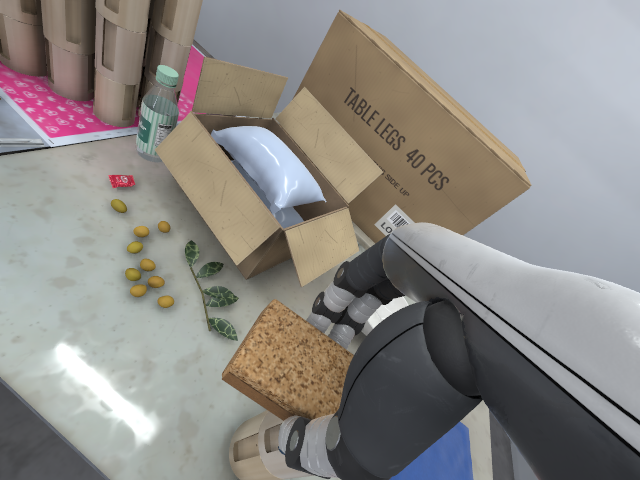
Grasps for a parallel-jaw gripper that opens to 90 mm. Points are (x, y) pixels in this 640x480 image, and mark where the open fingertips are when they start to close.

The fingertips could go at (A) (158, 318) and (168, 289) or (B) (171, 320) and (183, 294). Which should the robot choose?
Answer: A

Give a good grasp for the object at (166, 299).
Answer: [[159, 315], [168, 292]]

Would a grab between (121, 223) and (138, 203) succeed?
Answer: No

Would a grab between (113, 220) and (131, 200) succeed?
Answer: Yes

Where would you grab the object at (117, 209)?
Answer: [[99, 203], [136, 213]]

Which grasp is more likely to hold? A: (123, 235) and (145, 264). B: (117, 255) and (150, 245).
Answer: B

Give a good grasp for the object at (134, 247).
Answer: [[125, 241], [144, 257]]

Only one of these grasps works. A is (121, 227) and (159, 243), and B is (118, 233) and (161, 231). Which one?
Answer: A

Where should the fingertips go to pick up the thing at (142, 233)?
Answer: [[130, 225], [151, 243]]

